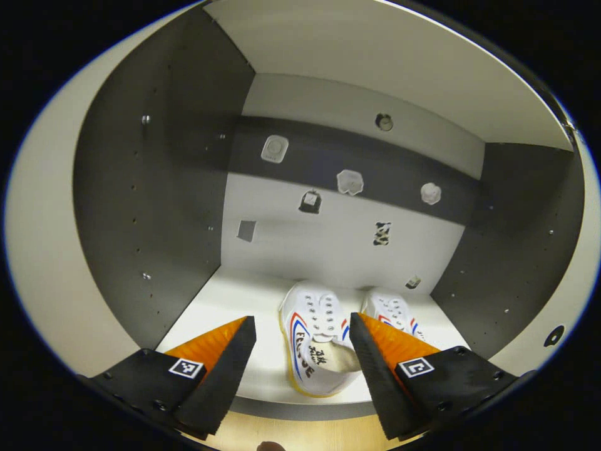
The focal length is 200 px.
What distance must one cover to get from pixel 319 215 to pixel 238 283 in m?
0.209

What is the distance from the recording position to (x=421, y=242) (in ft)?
1.162

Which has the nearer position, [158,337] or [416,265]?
[158,337]

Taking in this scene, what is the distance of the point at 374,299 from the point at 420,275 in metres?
0.164

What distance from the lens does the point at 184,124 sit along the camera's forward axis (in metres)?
0.163

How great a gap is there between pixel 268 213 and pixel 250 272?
149mm

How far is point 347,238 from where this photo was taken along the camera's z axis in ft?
1.194

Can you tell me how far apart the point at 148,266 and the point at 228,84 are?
28.7cm

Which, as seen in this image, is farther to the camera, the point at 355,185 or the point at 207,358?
the point at 355,185

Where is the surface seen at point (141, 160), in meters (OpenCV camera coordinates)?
(-0.133, -0.063, 0.120)

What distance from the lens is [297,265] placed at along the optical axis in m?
0.391

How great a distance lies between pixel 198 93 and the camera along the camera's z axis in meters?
0.154

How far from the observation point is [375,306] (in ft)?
0.923

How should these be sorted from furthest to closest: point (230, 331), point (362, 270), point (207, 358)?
point (362, 270)
point (230, 331)
point (207, 358)

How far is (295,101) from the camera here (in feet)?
0.923

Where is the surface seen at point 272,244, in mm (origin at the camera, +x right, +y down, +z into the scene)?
(-53, 41, 378)

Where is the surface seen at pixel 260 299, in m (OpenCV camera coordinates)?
(-0.070, 0.145, 0.319)

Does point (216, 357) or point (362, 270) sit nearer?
point (216, 357)

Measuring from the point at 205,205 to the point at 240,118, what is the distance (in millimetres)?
187

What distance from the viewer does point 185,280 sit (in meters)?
0.247

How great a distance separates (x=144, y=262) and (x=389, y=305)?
0.349 metres

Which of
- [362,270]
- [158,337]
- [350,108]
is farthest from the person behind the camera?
[362,270]

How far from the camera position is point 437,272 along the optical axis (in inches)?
14.72
